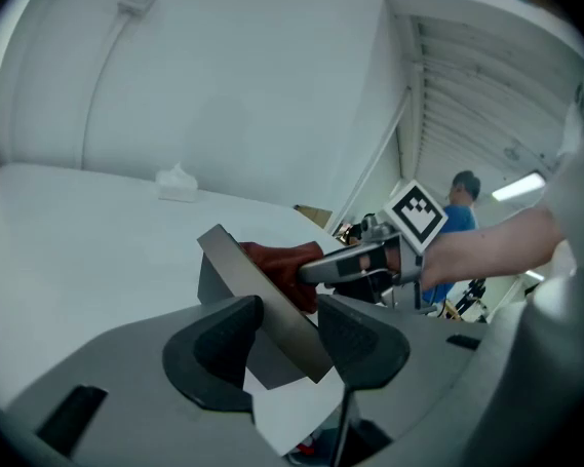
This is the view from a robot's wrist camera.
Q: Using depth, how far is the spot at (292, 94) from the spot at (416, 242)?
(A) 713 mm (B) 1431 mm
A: (A) 713 mm
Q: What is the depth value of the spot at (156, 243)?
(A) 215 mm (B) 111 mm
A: (A) 215 mm
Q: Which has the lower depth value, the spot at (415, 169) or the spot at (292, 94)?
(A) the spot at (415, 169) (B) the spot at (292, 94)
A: (B) the spot at (292, 94)
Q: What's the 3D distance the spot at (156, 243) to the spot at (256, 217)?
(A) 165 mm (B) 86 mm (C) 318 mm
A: (C) 318 mm
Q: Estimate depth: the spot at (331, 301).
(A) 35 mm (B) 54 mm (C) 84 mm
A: (C) 84 mm
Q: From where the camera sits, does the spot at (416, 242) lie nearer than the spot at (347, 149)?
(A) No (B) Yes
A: (B) Yes
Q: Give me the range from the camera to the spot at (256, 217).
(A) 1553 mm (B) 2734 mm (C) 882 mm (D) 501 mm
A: (D) 501 mm
